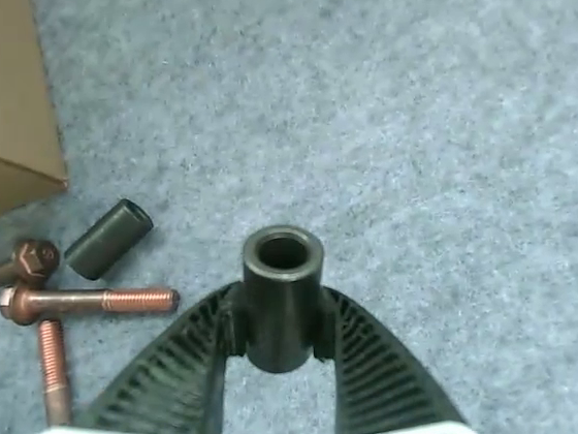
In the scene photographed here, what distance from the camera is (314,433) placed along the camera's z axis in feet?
0.594

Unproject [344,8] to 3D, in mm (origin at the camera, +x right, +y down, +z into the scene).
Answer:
(26, -96, 214)

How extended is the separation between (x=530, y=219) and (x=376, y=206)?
60mm

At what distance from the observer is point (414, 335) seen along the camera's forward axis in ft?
0.591

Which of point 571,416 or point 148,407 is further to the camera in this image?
point 571,416

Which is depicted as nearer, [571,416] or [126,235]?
[571,416]

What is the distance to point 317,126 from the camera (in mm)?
205

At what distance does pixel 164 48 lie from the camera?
230 mm

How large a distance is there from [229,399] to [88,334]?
0.070 meters

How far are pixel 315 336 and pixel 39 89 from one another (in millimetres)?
192

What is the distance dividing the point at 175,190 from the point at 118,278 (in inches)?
1.82

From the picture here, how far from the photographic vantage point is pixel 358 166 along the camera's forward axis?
198 mm

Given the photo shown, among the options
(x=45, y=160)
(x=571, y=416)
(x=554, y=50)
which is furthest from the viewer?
(x=45, y=160)

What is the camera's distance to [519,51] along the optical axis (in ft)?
0.632

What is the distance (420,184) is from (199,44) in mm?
125

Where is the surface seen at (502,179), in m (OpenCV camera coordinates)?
(0.086, -0.015, 0.184)

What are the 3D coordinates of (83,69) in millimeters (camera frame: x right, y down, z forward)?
(-103, -74, 238)

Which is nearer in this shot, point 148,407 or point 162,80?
point 148,407

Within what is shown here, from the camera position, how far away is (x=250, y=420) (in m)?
0.187

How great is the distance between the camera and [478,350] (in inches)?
6.84

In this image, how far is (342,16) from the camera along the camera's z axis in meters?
0.213

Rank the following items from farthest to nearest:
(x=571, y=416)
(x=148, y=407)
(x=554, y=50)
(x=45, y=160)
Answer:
(x=45, y=160)
(x=554, y=50)
(x=571, y=416)
(x=148, y=407)

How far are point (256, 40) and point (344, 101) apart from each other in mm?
53
